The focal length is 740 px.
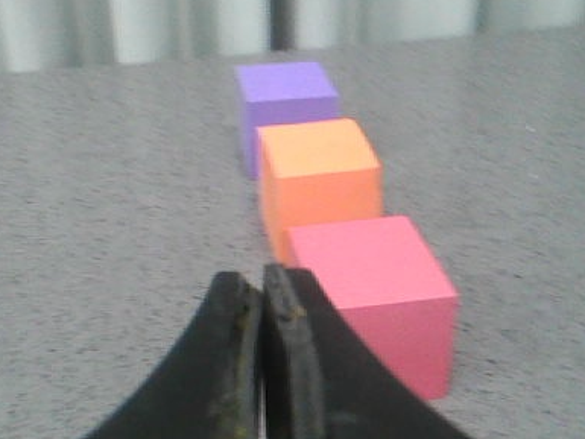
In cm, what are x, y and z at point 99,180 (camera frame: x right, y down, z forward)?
(-13.1, -2.7, 50.1)

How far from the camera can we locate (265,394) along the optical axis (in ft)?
0.370

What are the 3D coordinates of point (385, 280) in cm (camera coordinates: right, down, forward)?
(4.0, 2.6, 32.6)

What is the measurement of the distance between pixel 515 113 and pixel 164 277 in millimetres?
324

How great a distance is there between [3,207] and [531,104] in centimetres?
40.8

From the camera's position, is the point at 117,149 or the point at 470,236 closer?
the point at 470,236

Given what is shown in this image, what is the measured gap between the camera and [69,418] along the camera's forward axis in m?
0.337

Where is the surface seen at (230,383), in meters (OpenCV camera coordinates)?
(-0.007, 0.017, 0.082)

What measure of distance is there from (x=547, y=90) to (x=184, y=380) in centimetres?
60.2

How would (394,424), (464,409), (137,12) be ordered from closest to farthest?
(394,424) → (464,409) → (137,12)

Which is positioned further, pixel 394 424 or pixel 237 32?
pixel 237 32

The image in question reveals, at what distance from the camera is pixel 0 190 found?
1.601 ft

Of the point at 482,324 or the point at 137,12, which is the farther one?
the point at 137,12

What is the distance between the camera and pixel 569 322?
1.300 feet

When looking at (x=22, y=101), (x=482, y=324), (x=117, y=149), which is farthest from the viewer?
(x=22, y=101)

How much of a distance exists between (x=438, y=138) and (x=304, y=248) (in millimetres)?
247

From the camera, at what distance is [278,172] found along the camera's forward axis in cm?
39.7

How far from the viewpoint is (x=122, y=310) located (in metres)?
0.394

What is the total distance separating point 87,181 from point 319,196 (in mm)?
181

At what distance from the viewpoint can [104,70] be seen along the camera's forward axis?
0.654 meters

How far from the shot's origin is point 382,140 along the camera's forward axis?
55.3 centimetres

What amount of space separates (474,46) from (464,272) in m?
0.351

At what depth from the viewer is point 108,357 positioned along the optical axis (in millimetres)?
367
